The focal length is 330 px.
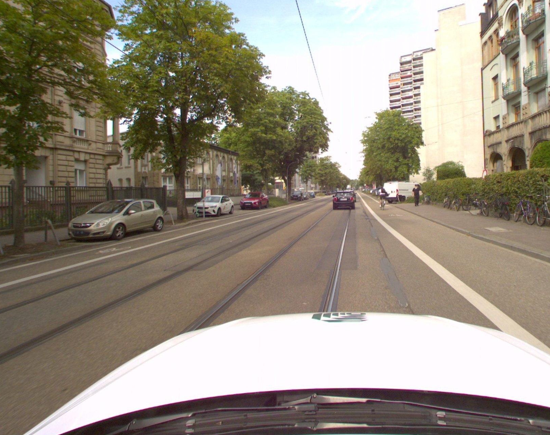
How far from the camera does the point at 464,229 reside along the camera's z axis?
10288 mm

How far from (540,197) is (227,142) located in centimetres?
6104

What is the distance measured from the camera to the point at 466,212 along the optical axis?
16.3 meters

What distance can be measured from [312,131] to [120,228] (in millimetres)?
31869

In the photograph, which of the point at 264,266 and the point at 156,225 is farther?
the point at 156,225

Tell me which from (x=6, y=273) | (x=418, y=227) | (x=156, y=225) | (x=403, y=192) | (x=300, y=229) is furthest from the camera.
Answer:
(x=403, y=192)

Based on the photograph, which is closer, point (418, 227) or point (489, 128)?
point (418, 227)

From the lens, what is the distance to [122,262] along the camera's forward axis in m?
8.71

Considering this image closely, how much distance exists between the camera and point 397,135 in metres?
40.3

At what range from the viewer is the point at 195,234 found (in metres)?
13.8

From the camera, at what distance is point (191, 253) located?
927 centimetres

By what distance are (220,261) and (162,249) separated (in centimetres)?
311

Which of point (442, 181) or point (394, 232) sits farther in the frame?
point (442, 181)

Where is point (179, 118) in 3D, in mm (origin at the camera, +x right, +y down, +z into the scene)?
(-4679, -5028, 17568)

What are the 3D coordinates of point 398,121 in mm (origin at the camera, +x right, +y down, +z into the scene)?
(17584, -13304, 43575)

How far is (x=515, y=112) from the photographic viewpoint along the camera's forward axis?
69.1 ft

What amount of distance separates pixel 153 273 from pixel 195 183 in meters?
37.0

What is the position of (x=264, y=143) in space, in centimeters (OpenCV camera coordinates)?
(-102, -848, 3840)

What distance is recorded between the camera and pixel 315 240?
10148mm

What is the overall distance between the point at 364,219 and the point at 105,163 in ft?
71.9

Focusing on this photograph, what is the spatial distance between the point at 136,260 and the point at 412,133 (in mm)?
39378

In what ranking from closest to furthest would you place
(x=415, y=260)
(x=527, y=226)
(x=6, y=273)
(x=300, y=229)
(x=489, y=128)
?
1. (x=415, y=260)
2. (x=6, y=273)
3. (x=527, y=226)
4. (x=300, y=229)
5. (x=489, y=128)

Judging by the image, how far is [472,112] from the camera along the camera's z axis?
3244cm
